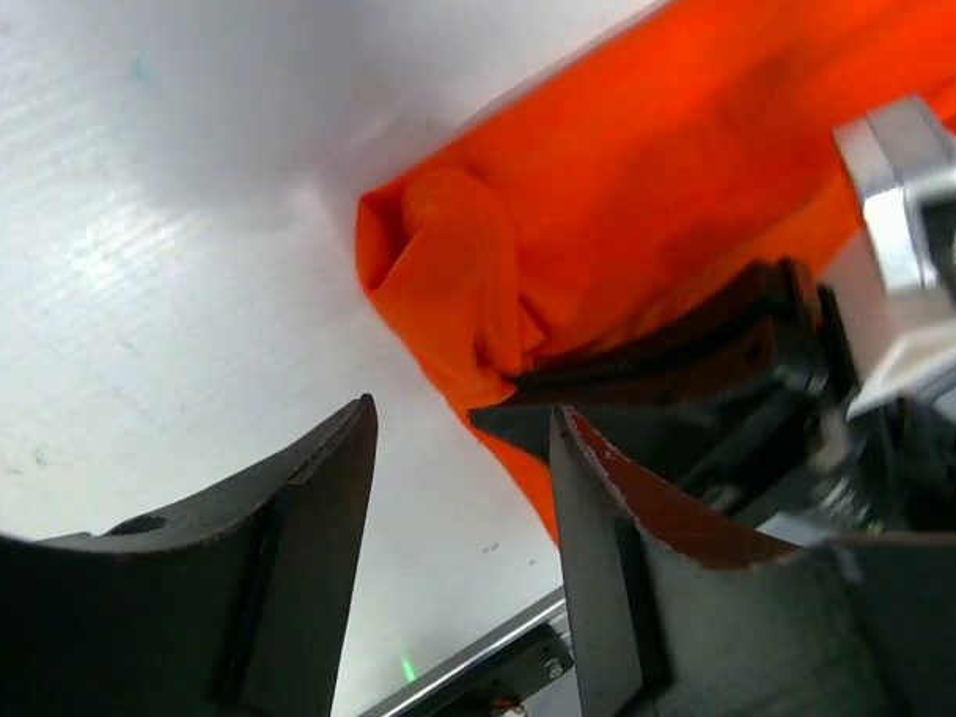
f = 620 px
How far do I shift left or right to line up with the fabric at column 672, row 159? Right 7.3 centimeters
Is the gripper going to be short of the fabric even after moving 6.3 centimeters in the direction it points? Yes
